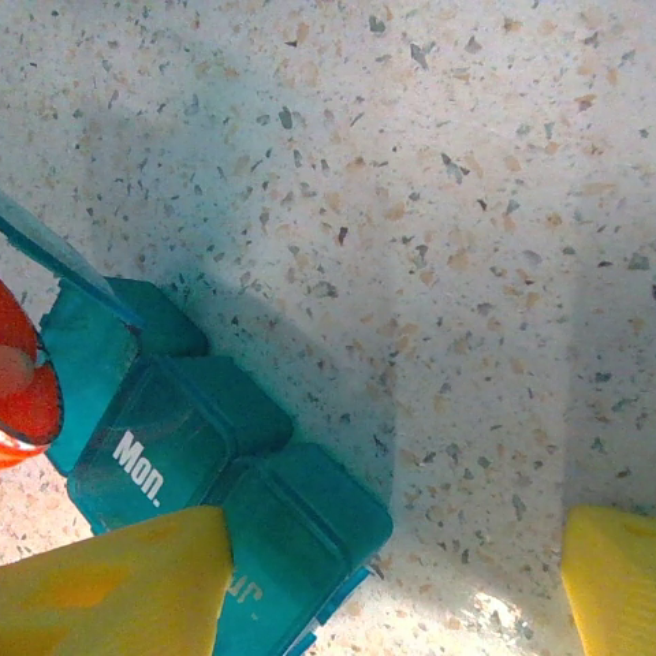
1. If the robot picked up the thin translucent teal lid at (x=32, y=233), would it need to carry it left or right to reach the teal pill box at (x=211, y=473)?
right
2. To reach the teal pill box at (x=211, y=473), which vertical direction in the picture must the thin translucent teal lid at (x=32, y=233) travel?
down
